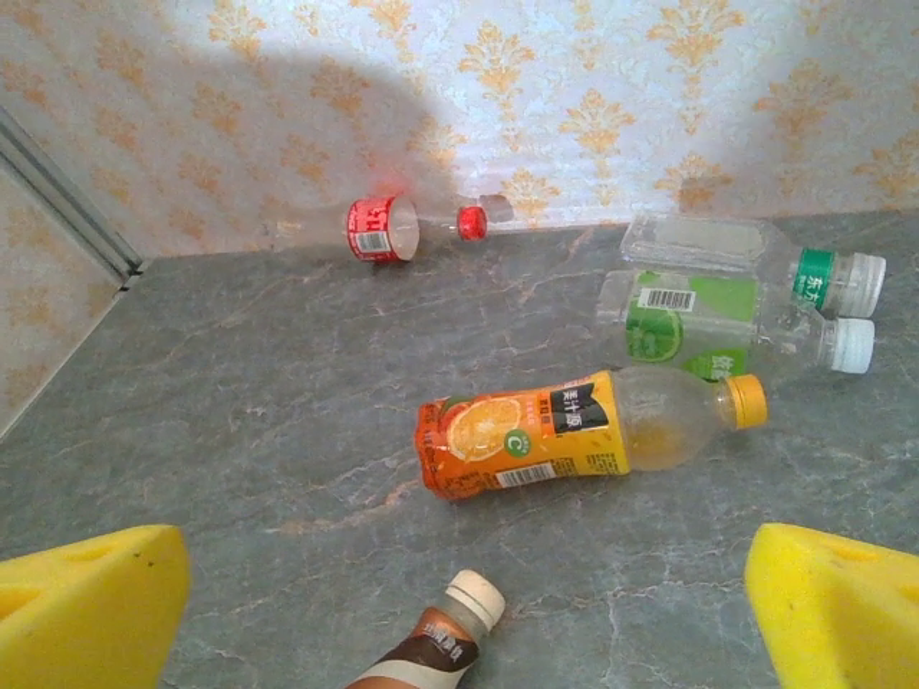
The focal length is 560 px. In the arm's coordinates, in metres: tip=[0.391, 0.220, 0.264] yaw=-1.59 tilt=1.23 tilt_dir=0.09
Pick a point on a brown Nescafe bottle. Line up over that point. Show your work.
Brown Nescafe bottle: at (438, 652)
Where the gripper would land: below the image
Offset right in the image ≈ -0.078 m
Offset up in the image ≈ 0.043 m
Image right, in the arm's axes = (cos(yaw), sin(yaw)) = (cos(-1.59), sin(-1.59)) = (-0.019, -1.000)
Image up, in the arm's axes = (-sin(yaw), cos(yaw)) = (1.000, -0.019)
Move = offset right · image right + offset up · image up = -0.078 · (-0.019, -1.000) + 0.043 · (1.000, -0.019) = (0.044, 0.077) m
Target = tip + move = (0.391, 0.220) + (0.044, 0.077) = (0.435, 0.297) m
Distance to move = √(0.044² + 0.077²) = 0.089 m
Lined up to begin with (within 0.02 m)? 0.089 ≥ 0.02, so no
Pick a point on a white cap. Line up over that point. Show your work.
White cap: at (470, 589)
Where the gripper would land: below the image
Offset right in the image ≈ -0.062 m
Offset up in the image ≈ 0.074 m
Image right, in the arm's axes = (cos(yaw), sin(yaw)) = (cos(-1.59), sin(-1.59)) = (-0.019, -1.000)
Image up, in the arm's axes = (-sin(yaw), cos(yaw)) = (1.000, -0.019)
Move = offset right · image right + offset up · image up = -0.062 · (-0.019, -1.000) + 0.074 · (1.000, -0.019) = (0.075, 0.061) m
Target = tip + move = (0.391, 0.220) + (0.075, 0.061) = (0.466, 0.281) m
Distance to move = √(0.075² + 0.061²) = 0.097 m
Lined up to begin with (within 0.02 m)? 0.097 ≥ 0.02, so no
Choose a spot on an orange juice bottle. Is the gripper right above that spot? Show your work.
Orange juice bottle: at (642, 416)
Where the gripper would land: below the image
Offset right in the image ≈ 0.046 m
Offset up in the image ≈ 0.148 m
Image right, in the arm's axes = (cos(yaw), sin(yaw)) = (cos(-1.59), sin(-1.59)) = (-0.019, -1.000)
Image up, in the arm's axes = (-sin(yaw), cos(yaw)) = (1.000, -0.019)
Move = offset right · image right + offset up · image up = 0.046 · (-0.019, -1.000) + 0.148 · (1.000, -0.019) = (0.147, -0.049) m
Target = tip + move = (0.391, 0.220) + (0.147, -0.049) = (0.538, 0.171) m
Distance to move = √(0.147² + (-0.049)²) = 0.155 m
Lined up (within 0.02 m)? 0.155 ≥ 0.02, so no
